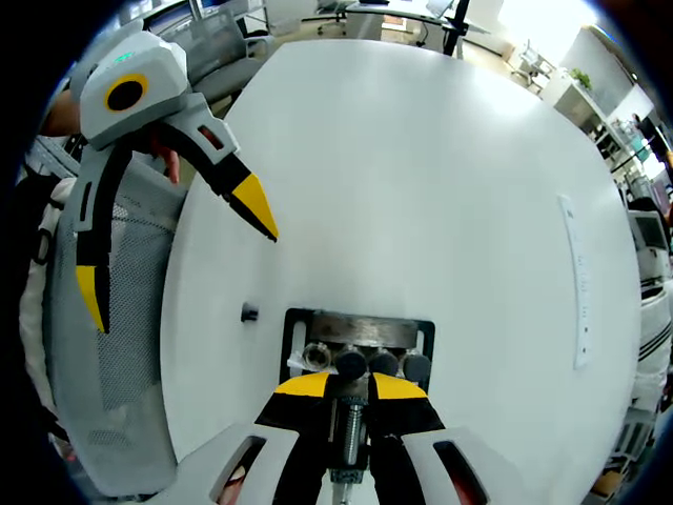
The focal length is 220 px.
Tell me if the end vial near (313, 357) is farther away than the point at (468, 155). no
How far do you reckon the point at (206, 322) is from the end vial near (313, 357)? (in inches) 5.2 inches
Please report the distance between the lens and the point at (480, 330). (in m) 0.198 metres
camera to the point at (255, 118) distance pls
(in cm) 25.7 centimetres
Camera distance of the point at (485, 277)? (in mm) 210 millimetres
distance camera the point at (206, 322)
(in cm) 19.5 centimetres
